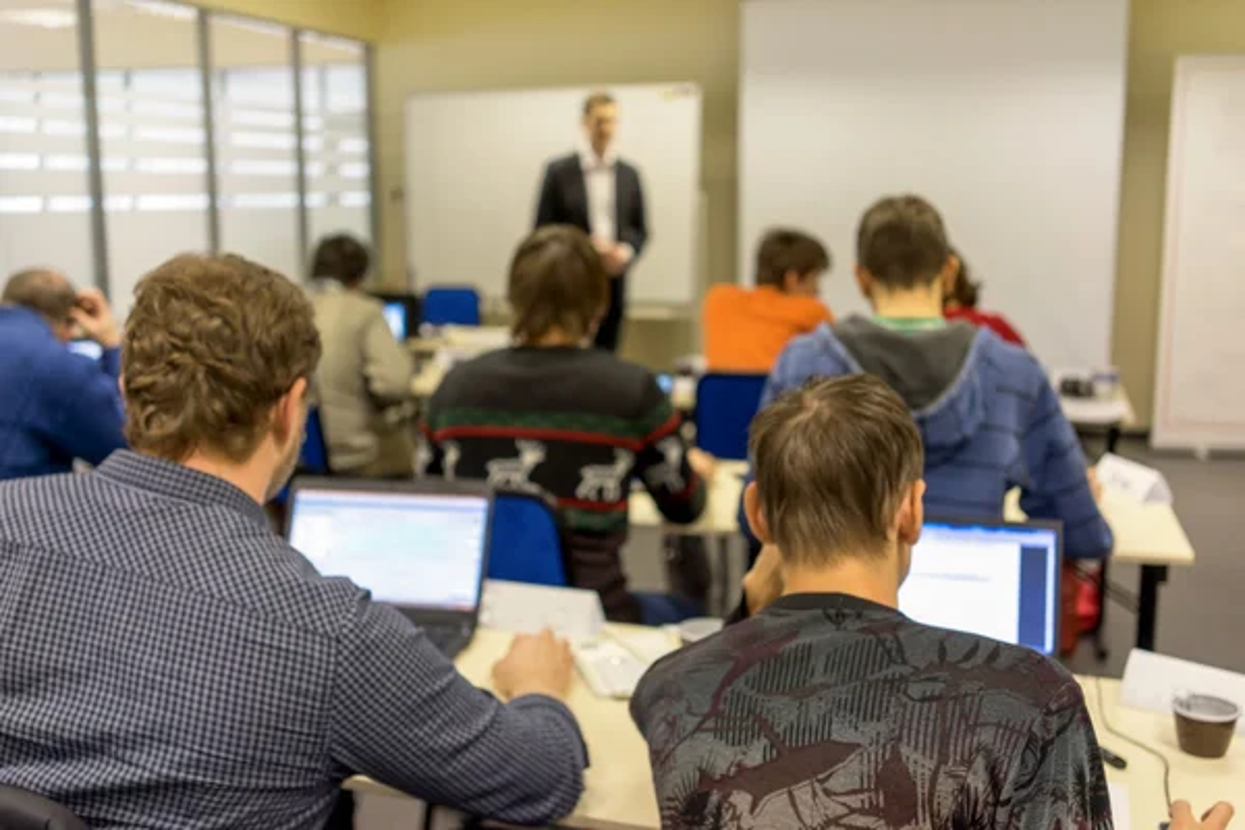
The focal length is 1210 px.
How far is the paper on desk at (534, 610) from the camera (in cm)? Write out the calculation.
Endpoints: (480, 601), (605, 620)
True size ≈ 23.4 cm
Size in pixels = √((605 - 480)² + (620 - 601)²) = 126 px
Distance = focal length · true size / size in pixels = 1210 · 23.4 / 126 = 224.7 cm
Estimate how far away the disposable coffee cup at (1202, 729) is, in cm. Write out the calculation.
Endpoints: (1173, 715), (1239, 715)
True size ≈ 9.5 cm
Size in pixels = 1239 - 1173 = 66 px
Distance = focal length · true size / size in pixels = 1210 · 9.5 / 66 = 174.2 cm
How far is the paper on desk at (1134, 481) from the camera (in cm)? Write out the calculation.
Endpoints: (1096, 470), (1171, 490)
True size ≈ 20.1 cm
Size in pixels = √((1171 - 1096)² + (490 - 470)²) = 78 px
Distance = focal length · true size / size in pixels = 1210 · 20.1 / 78 = 311.8 cm
